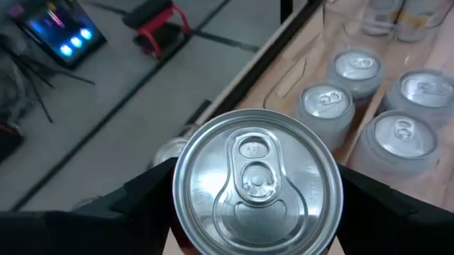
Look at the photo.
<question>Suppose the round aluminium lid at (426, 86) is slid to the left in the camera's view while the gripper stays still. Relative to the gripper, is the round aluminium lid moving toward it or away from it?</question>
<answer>toward it</answer>
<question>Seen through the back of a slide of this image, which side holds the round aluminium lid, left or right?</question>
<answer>left</answer>
